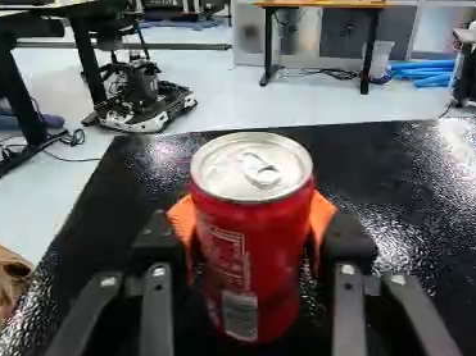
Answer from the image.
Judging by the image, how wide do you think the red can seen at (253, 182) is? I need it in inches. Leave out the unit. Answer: 1.9
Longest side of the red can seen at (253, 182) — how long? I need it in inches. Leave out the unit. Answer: 4.3
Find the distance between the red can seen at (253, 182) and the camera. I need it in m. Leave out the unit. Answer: 0.127
